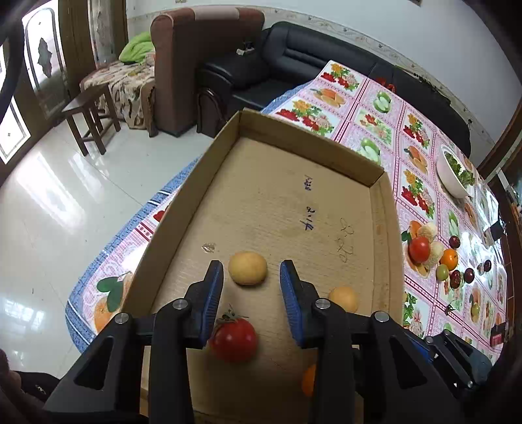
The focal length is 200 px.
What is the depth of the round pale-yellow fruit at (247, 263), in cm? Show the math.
Physical size ≈ 2.7 cm
Opposite edges: (247, 250), (247, 286)
Apparent size = 286 − 250 = 36 px
Distance = focal length × physical size / apparent size = 200 × 2.7 / 36 = 15.0 cm
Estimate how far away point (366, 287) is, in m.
0.169
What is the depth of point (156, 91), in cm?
104.3
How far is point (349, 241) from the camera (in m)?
0.192
